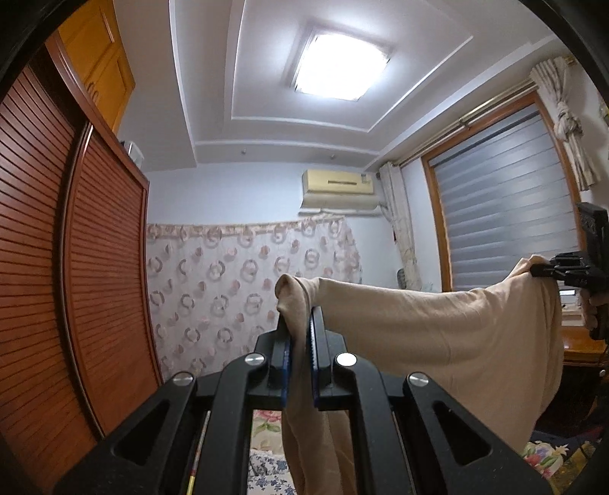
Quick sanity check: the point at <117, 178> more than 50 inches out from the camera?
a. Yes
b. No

b.

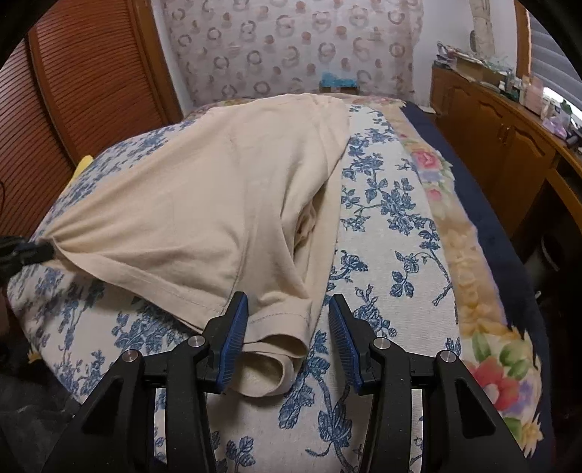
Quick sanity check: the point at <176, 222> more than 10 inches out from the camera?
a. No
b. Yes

a.

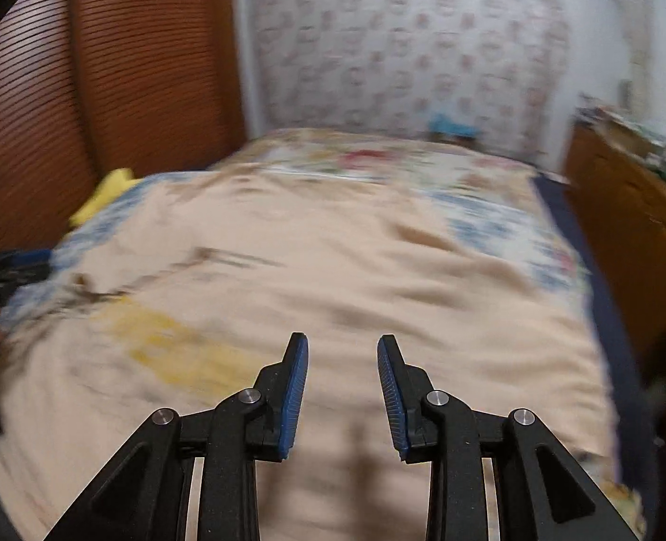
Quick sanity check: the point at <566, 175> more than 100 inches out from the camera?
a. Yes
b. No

b.

